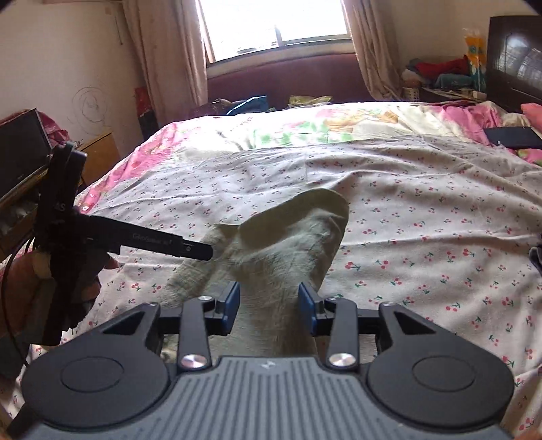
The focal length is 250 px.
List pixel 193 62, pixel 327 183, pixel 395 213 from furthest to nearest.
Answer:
pixel 193 62
pixel 327 183
pixel 395 213

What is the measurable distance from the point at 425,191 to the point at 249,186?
0.339 m

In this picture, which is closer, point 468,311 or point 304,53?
point 468,311

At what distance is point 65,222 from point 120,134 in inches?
93.07

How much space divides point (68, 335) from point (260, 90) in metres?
2.178

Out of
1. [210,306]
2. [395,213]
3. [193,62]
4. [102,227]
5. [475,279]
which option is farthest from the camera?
[193,62]

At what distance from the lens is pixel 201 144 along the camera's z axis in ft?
2.687

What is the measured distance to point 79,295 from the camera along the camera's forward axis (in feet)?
0.581

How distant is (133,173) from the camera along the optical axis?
77.6cm

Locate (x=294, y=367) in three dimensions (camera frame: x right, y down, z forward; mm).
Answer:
(7, 33, 54)

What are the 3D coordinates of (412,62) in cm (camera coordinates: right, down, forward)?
(118.8, -135.0, 148.2)

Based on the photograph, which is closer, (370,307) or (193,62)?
(370,307)

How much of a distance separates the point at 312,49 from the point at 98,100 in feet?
6.357

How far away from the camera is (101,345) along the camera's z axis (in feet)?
0.174

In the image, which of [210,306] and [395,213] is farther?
[395,213]

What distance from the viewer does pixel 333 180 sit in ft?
1.468

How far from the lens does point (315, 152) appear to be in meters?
0.556

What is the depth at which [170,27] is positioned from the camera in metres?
1.673

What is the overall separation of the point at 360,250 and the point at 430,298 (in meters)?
0.108

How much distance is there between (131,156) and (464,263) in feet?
3.947

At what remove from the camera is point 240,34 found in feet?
6.305

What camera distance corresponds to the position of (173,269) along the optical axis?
342mm

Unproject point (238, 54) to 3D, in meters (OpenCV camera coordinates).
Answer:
(-0.263, -1.591, 1.917)
